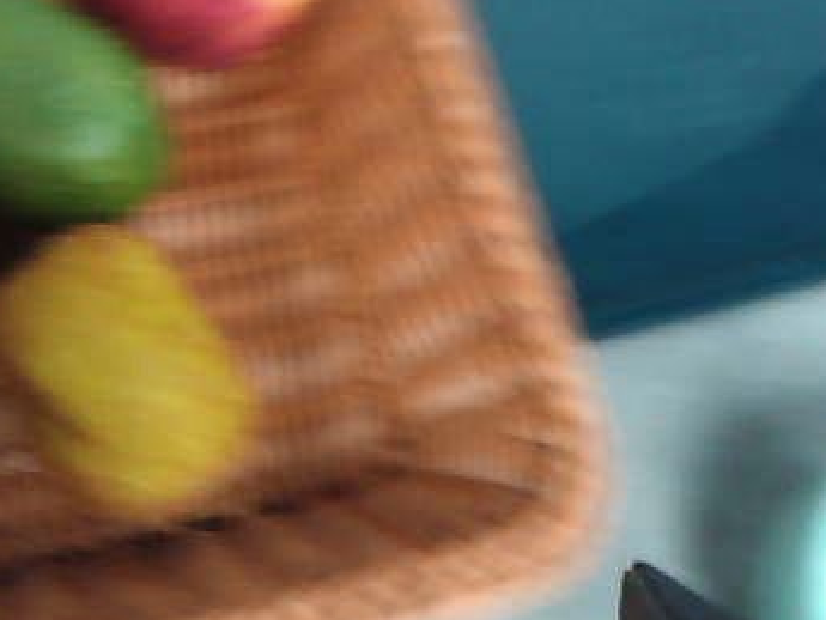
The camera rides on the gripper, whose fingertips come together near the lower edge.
- What depth does the camera see the golden oval fruit at x=120, y=369 at? Report lengths in cm. Answer in JSON.
- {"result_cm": 25}
- Does the golden oval fruit at x=120, y=369 lie on the left-hand or right-hand side of the gripper? Answer in JSON.
- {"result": "left"}
